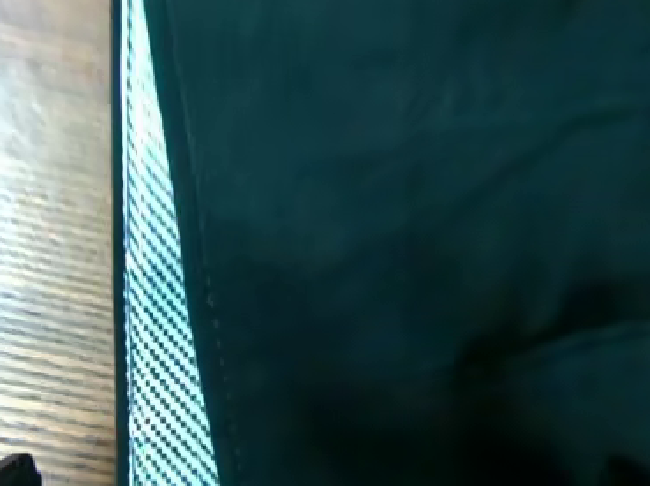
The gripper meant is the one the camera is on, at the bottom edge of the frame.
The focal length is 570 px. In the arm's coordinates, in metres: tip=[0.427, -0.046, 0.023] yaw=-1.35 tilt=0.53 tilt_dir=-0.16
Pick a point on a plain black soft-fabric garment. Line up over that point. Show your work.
Plain black soft-fabric garment: pixel (527, 164)
Spot straight below the gripper: (288, 438)
Offset right in the picture ≈ 0.059 m
Offset up in the picture ≈ 0.065 m
Picture right, in the arm's axes = (cos(yaw), sin(yaw)) = (cos(-1.35), sin(-1.35)) = (0.219, -0.976)
Picture up, in the arm's axes = (-sin(yaw), cos(yaw)) = (0.976, 0.219)
Move = offset right × picture right + offset up × picture up = 0.059 × (0.219, -0.976) + 0.065 × (0.976, 0.219) = (0.076, -0.043) m
Goal = tip + move = (0.427, -0.046) + (0.076, -0.043) = (0.503, -0.089) m
Length of the move = √(0.076² + (-0.043)²) = 0.087 m
Already lined up (within 0.02 m)? 0.087 ≥ 0.02, so no
